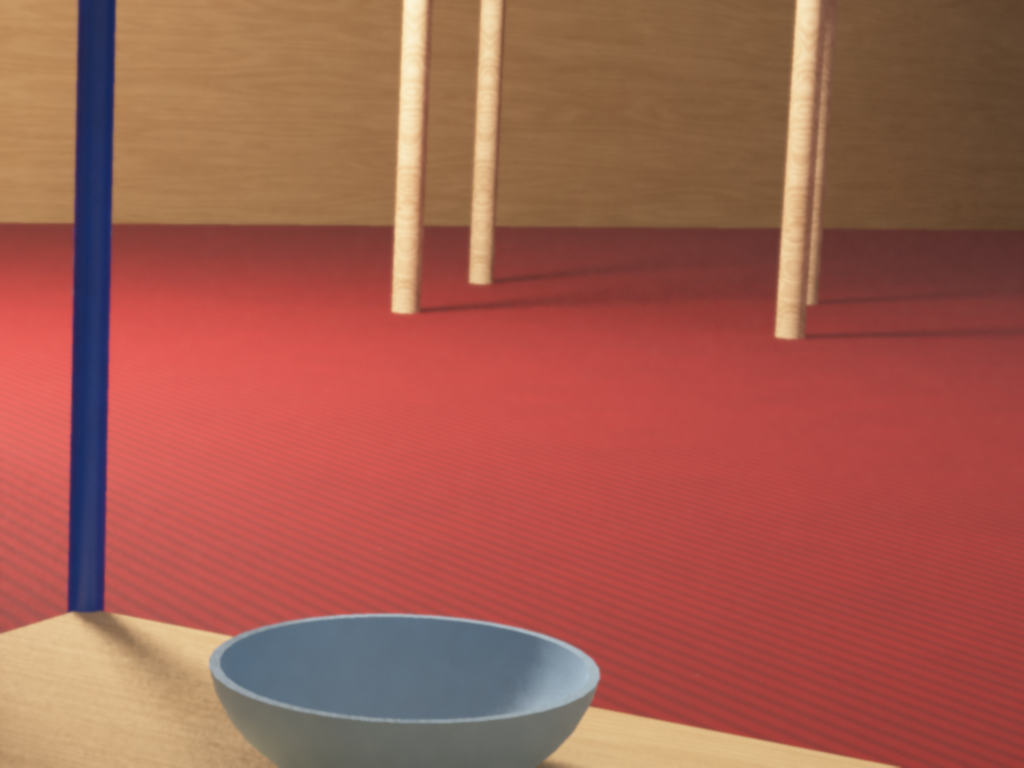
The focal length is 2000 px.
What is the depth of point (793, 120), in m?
1.887
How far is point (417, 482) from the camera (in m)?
1.091
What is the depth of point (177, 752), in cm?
57.8
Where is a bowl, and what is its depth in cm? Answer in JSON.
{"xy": [402, 686], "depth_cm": 60.8}
